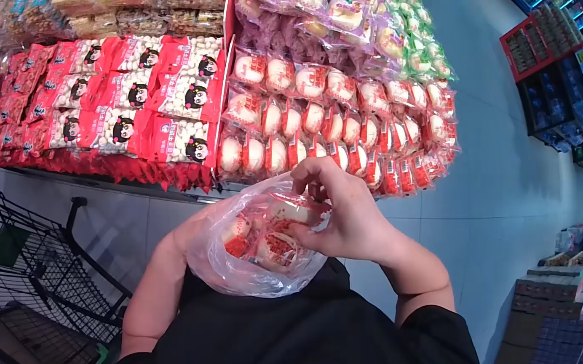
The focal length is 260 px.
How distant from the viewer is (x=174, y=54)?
0.363 metres

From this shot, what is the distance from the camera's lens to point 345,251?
0.267 m

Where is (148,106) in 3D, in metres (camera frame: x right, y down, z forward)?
(-0.219, -0.114, 0.341)

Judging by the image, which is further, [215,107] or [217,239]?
[215,107]

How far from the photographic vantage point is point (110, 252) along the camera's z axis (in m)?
1.236

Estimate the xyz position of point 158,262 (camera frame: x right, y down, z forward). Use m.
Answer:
(-0.197, 0.124, 0.338)

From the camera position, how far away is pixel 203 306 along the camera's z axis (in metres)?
0.289

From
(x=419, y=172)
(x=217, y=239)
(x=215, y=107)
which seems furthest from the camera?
(x=419, y=172)

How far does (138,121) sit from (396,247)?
39.8cm

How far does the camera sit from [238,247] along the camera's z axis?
36.6cm

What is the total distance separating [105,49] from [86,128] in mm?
147

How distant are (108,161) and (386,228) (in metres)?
0.475

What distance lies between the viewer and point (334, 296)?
306 mm

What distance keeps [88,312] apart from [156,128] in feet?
3.497

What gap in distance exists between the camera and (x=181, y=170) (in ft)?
1.385

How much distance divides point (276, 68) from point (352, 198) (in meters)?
0.314

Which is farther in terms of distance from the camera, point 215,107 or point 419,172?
point 419,172

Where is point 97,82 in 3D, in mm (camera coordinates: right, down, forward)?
(-317, -161, 311)

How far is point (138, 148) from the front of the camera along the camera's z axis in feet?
1.087

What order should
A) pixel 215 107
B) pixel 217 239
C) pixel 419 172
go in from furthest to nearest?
pixel 419 172
pixel 215 107
pixel 217 239

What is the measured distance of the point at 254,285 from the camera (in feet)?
0.810

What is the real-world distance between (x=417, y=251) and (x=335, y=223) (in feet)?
0.490
